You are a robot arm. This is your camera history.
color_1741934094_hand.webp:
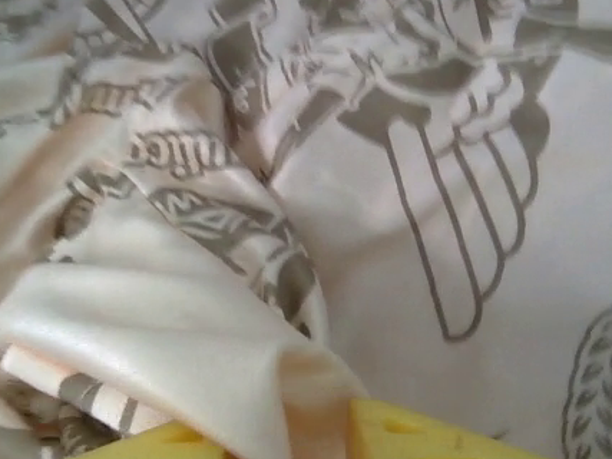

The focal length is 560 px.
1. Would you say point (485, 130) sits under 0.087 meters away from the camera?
no
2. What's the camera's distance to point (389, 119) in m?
About 0.159 meters from the camera.
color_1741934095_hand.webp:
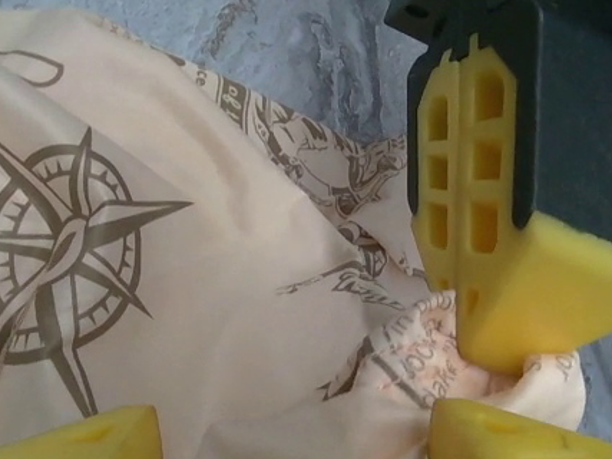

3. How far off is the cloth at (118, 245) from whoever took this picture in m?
Around 0.179 meters.
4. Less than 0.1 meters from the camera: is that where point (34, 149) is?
no
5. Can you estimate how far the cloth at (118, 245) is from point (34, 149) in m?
About 0.042 meters, straight-line.
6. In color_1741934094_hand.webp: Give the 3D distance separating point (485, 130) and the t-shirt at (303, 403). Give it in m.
The distance is about 0.092 meters.
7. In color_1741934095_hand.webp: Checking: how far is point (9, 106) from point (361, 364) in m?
Just about 0.144 meters.
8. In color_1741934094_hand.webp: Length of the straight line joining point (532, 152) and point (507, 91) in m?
0.019 meters or so.
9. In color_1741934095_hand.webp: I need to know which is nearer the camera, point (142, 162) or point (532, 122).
Point (532, 122) is closer.
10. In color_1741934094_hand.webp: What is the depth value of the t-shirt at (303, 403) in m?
Approximately 0.092 meters.
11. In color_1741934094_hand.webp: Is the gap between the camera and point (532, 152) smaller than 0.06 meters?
no
